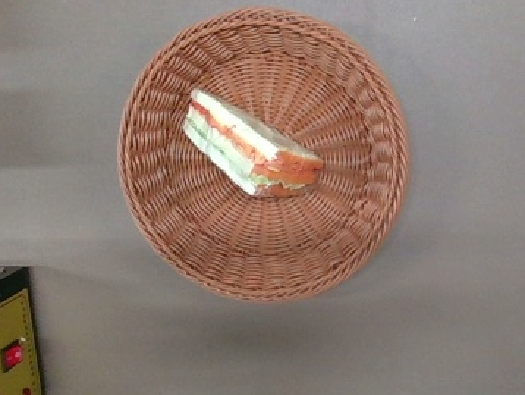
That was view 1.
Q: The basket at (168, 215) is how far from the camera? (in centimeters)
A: 62.8 centimeters
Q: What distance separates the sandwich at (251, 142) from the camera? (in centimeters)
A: 51.7 centimeters
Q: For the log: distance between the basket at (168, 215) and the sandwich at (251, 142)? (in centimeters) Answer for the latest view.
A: 16.0 centimeters
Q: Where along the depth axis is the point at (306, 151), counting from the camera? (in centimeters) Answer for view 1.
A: 56.1 centimeters
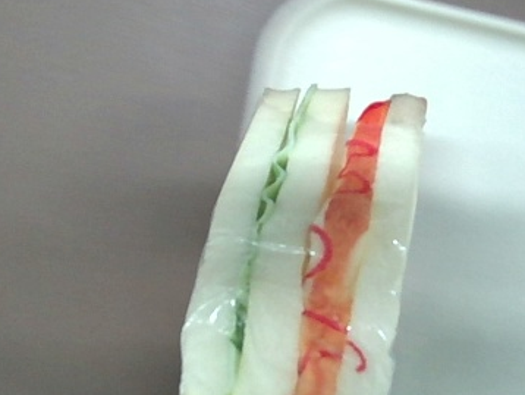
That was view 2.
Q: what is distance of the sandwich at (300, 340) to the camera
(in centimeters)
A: 10.7 centimeters
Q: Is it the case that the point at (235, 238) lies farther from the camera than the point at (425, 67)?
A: no
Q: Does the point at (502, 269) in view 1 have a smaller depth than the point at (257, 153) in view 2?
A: no
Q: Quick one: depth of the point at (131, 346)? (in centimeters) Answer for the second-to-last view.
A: 68.9 centimeters
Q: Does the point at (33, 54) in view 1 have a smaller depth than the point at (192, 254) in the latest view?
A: no
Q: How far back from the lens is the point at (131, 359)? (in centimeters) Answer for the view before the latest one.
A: 69.2 centimeters
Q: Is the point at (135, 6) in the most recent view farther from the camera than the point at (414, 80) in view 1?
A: no
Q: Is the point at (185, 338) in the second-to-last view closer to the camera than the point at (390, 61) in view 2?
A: no
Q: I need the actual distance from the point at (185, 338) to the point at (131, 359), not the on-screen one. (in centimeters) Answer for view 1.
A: 7.2 centimeters
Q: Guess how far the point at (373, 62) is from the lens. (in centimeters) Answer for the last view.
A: 22.9 centimeters
